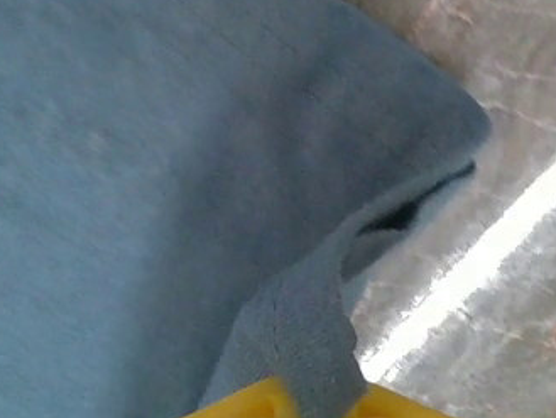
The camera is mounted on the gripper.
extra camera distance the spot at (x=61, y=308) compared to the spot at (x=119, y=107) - 0.027 meters
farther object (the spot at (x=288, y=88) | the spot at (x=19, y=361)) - The spot at (x=19, y=361)
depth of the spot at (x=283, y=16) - 0.123 meters
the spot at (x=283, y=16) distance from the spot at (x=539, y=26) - 0.048 meters
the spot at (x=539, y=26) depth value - 0.117 meters
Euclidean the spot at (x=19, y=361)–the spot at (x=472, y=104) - 0.128 meters
